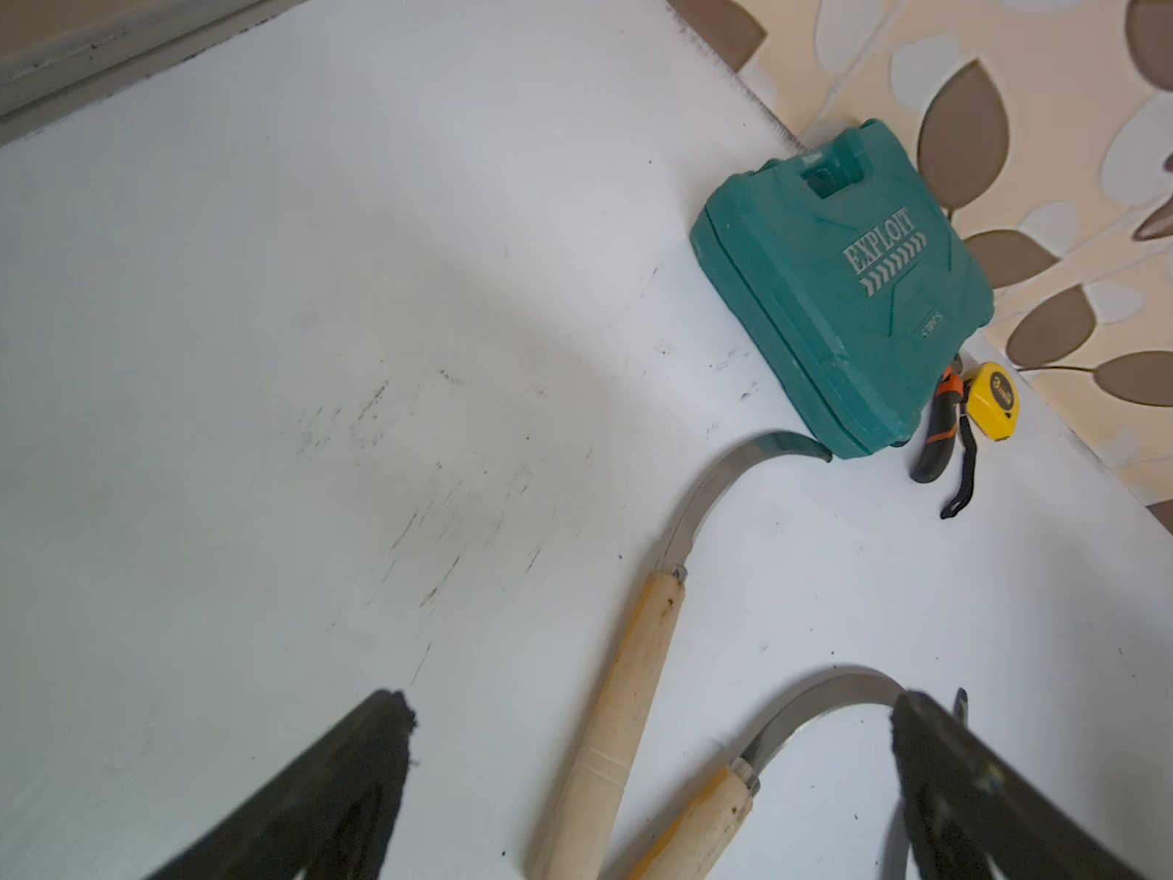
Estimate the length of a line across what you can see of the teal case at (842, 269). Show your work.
Physical span ≈ 18.2 cm
Opposite edges: (772, 161), (928, 400)
Apparent span = √((928 - 772)² + (400 - 161)²) = 285 px
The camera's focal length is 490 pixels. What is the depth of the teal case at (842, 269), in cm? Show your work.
Distance from the camera = focal length · physical span / apparent span = 490 · 18.2 / 285 = 31.3 cm
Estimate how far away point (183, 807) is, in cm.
15.6
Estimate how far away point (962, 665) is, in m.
0.351
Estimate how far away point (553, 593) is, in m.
0.231
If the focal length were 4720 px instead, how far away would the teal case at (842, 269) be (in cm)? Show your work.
Distance from the camera = focal length · physical span / apparent span = 4720 · 18.2 / 285 = 301.4 cm
